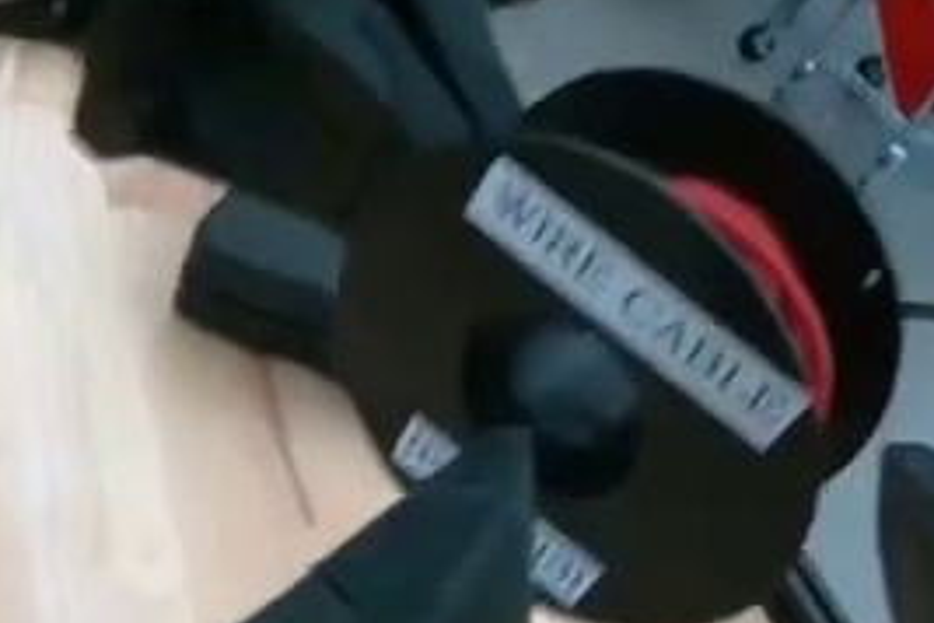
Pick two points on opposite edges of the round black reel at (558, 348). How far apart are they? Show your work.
Physical span ≈ 6.8 cm
Opposite edges: (389, 179), (784, 575)
Apparent span = sqrt((784 - 389)^2 + (575 - 179)^2) = 559 px
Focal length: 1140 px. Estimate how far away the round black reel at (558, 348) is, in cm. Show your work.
Depth = focal length * physical span / apparent span = 1140 * 6.8 / 559 = 13.9 cm
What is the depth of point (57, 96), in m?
0.518
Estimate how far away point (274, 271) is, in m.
0.433
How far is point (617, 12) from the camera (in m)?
3.237
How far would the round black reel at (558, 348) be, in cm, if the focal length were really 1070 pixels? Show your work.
Depth = focal length * physical span / apparent span = 1070 * 6.8 / 559 = 13.0 cm
